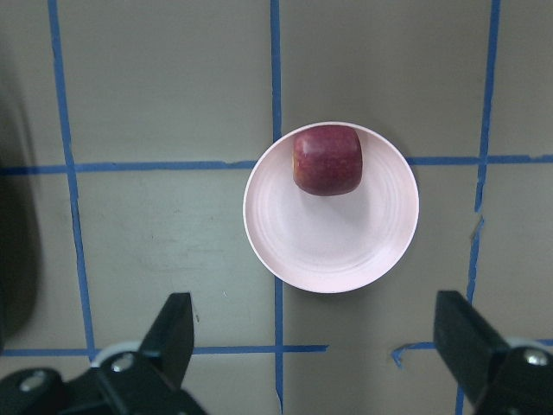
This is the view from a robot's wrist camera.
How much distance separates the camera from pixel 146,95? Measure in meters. 0.447 m
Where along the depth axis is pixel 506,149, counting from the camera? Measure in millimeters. 469 mm
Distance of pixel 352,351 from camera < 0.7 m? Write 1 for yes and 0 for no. 1
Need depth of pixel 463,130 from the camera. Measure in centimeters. 46.3 cm
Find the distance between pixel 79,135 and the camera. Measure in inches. 17.8 in
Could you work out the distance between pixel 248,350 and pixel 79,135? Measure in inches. 12.8 in
